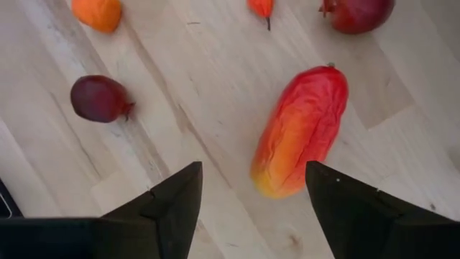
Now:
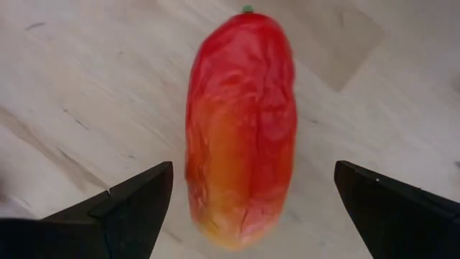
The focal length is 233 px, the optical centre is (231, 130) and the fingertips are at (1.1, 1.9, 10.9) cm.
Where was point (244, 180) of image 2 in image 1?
[296, 157]
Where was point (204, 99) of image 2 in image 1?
[291, 106]
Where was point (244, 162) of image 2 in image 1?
[299, 147]
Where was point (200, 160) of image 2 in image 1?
[275, 137]
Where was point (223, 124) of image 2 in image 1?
[296, 122]
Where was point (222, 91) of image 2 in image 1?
[303, 105]
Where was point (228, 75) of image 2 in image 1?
[310, 98]
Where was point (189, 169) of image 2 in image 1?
[266, 141]
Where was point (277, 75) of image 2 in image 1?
[335, 107]
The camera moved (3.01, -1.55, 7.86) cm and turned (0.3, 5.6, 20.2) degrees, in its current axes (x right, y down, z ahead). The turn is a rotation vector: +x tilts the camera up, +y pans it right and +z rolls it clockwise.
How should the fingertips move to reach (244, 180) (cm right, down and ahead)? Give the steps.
Match in image 1: (296, 157)
Lens distortion: small
Corrected for the turn = (296, 157) rotated by (-0.3, -5.6, -20.2) degrees = (278, 138)
Parallax in y = 138 - 180 = -42 px
Pixels from centre = 138 - 130 = 8 px
Depth = (focal length × move down - pixels from centre × move ahead) / parallax = (233 × (-1.55) - 8 × 7.86) / (-42) = (-361.15 - 62.88) / (-42) = -424.03 / (-42) = 10.1 cm
Right of the camera = (x - centre x) × depth / focal length = (244 - 231) × 10.1 / 233 = 0.6 cm
Down from the camera = (y - centre y) × depth / focal length = (180 - 130) × 10.1 / 233 = 2.2 cm
Offset = (right, down, depth) - fingertips = (0.6, 2.2, 10.1) - (1.1, 1.9, 10.9) = (-0.5, 0.3, -0.8) cm
Would closing now pinch that exact spot? yes
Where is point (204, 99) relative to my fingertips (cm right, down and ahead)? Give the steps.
Match in image 1: (291, 106)
Lens distortion: small
Corrected for the turn = (291, 106) rotated by (-0.3, -5.6, -20.2) degrees = (256, 93)
Parallax in x = 256 - 204 = 52 px
Pixels from centre = 256 - 231 = 25 px
Depth = (focal length × move right - pixels from centre × move ahead) / parallax = (233 × 3.01 - 25 × 7.86) / 52 = (701.33 - 196.5) / 52 = 504.83 / 52 = 9.7 cm
Right of the camera = (x - centre x) × depth / focal length = (204 - 231) × 9.7 / 233 = -1.1 cm
Down from the camera = (y - centre y) × depth / focal length = (99 - 130) × 9.7 / 233 = -1.3 cm
Offset = (right, down, depth) - fingertips = (-1.1, -1.3, 9.7) - (1.1, 1.9, 10.9) = (-2.2, -3.2, -1.2) cm
Would closing now pinch that exact spot? no
